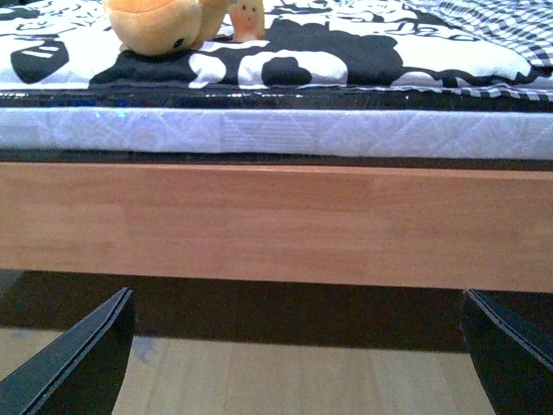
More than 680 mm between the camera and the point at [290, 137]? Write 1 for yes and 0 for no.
0

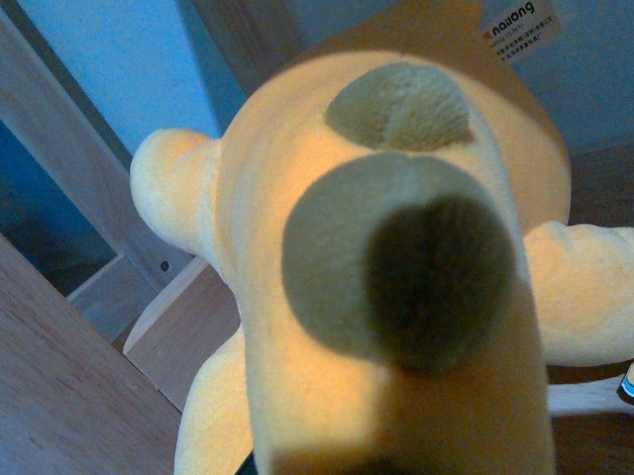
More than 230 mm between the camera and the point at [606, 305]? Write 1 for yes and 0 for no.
0

